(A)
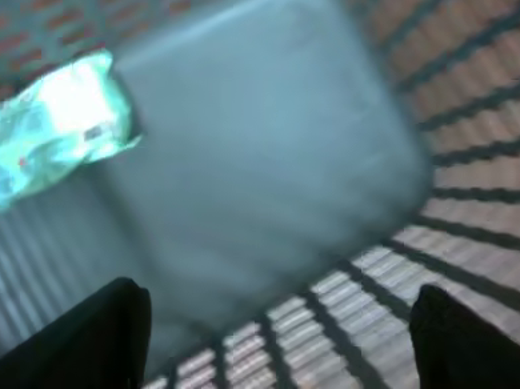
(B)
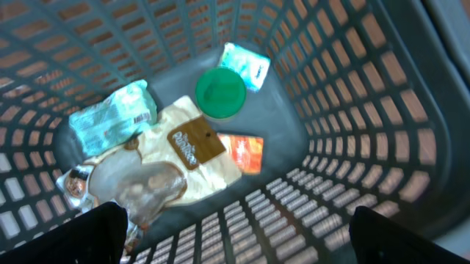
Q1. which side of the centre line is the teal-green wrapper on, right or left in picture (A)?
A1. left

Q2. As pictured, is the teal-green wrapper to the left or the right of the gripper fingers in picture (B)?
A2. left

